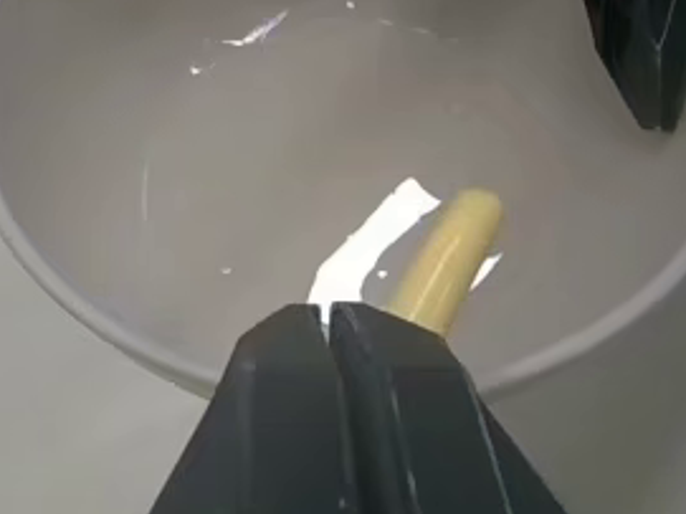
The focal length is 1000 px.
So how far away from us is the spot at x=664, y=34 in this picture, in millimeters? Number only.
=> 169
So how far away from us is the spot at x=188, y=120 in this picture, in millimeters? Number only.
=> 197
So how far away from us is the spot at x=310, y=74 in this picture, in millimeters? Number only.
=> 205
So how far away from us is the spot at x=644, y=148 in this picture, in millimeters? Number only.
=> 176
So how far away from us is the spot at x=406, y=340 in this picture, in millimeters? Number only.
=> 80
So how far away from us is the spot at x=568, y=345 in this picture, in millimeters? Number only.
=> 138
